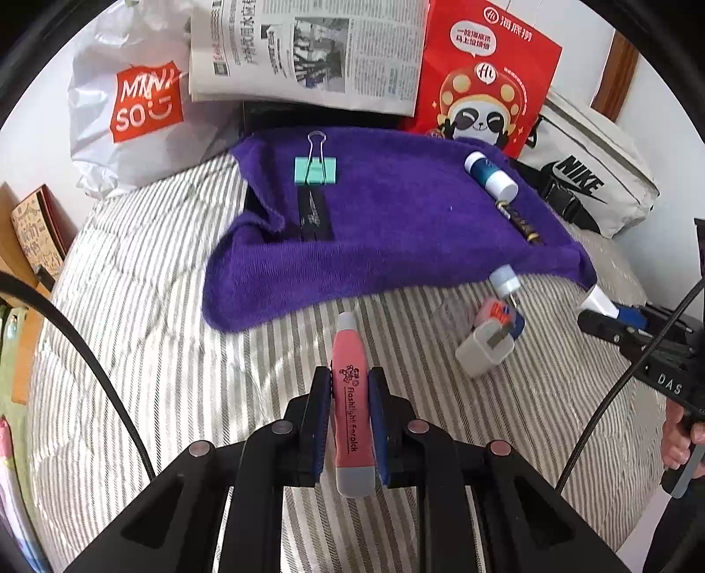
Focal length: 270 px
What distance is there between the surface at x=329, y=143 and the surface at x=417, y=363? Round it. around 10in
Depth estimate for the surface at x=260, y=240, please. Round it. around 7in
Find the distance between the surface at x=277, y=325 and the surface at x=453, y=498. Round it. around 6in
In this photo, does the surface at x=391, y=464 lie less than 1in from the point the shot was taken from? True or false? false
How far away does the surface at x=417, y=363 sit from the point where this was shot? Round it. around 7in
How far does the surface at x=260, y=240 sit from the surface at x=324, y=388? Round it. around 4in
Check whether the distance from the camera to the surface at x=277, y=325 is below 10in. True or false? true
